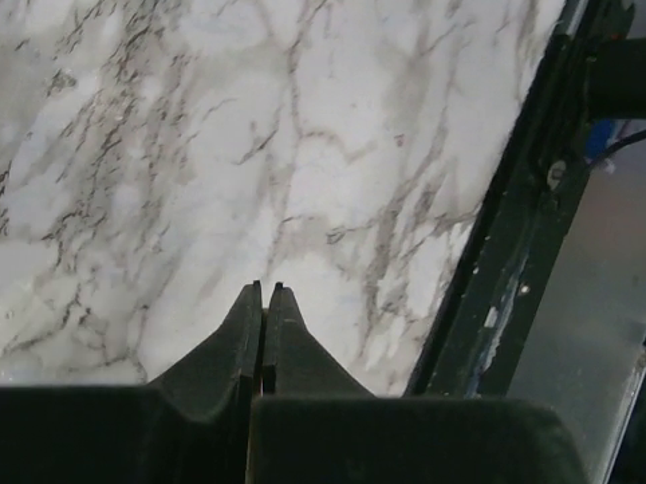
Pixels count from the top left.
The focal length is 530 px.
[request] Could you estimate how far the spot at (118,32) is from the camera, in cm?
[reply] 17.9 centimeters
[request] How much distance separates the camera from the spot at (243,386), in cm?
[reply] 8.1 centimeters
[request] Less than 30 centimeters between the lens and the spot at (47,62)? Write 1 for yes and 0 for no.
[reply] 1
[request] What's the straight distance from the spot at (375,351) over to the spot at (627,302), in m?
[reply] 0.497 meters
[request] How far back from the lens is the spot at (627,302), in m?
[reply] 0.677 meters
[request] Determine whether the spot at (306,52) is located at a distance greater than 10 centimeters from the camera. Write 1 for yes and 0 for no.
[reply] 1
